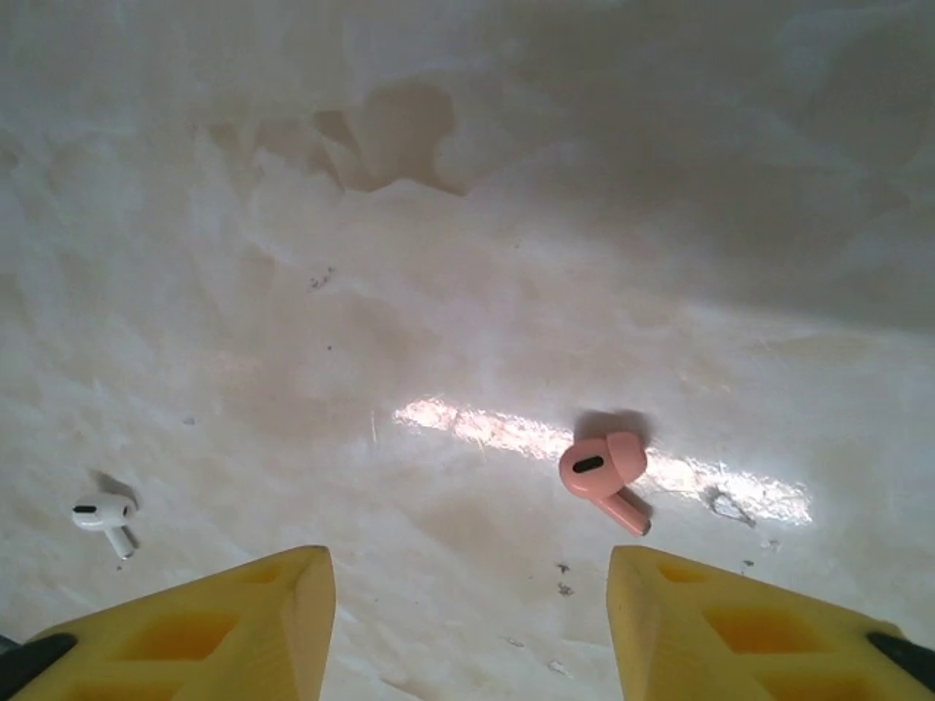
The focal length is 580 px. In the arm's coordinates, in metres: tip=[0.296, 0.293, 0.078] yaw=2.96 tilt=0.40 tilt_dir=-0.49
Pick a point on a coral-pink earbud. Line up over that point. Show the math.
Coral-pink earbud: at (599, 466)
Going straight down, the gripper lands at: (566, 410)
Error right in the picture ≈ 0.011 m
Error up in the picture ≈ -0.009 m
Picture right, in the arm's axes = (cos(yaw), sin(yaw)) = (cos(2.96), sin(2.96)) = (-0.984, 0.181)
Picture up, in the arm's axes = (-sin(yaw), cos(yaw)) = (-0.181, -0.984)
Move = error right · picture right + error up · picture up = 0.011 · (-0.984, 0.181) + (-0.009) · (-0.181, -0.984) = (-0.009, 0.011) m
Goal = tip + move = (0.296, 0.293) + (-0.009, 0.011) = (0.287, 0.304) m
Length of the move = √((-0.009)² + 0.011²) = 0.014 m
Lined up before moving (within 0.02 m)? 0.014 < 0.02, so yes
